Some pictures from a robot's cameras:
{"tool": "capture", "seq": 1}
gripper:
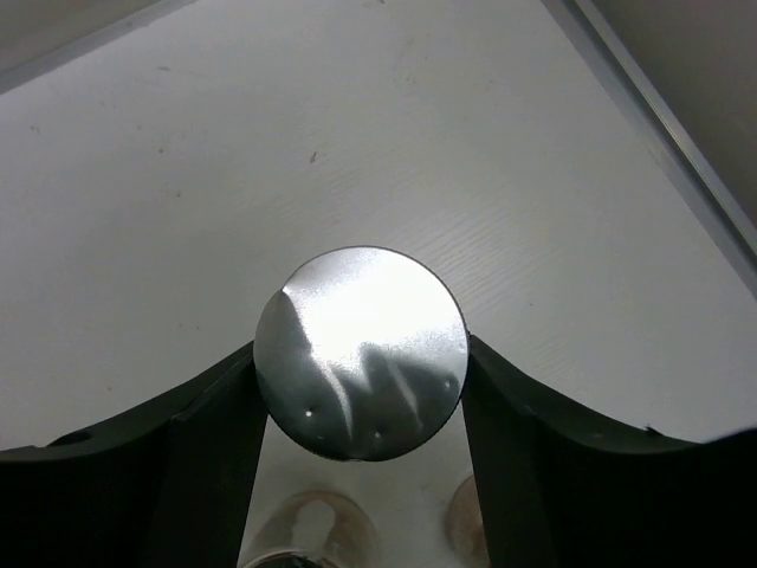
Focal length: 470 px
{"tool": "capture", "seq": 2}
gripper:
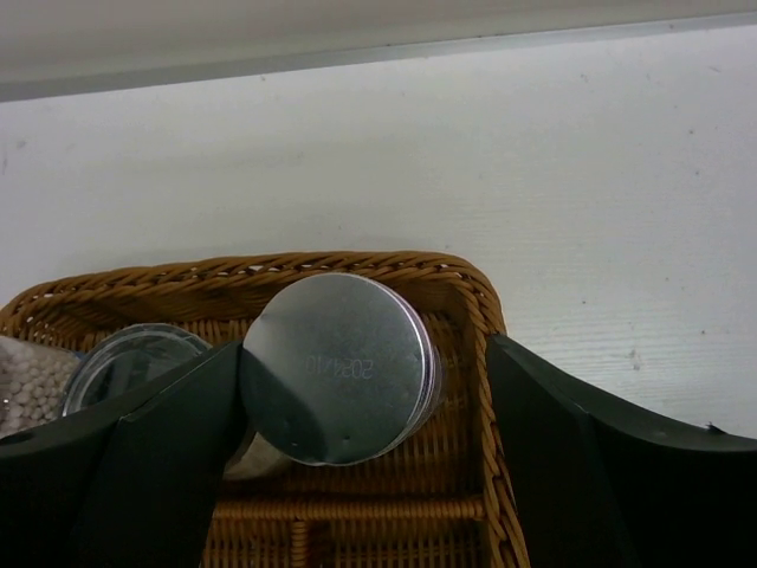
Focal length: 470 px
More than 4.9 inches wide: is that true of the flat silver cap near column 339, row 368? No
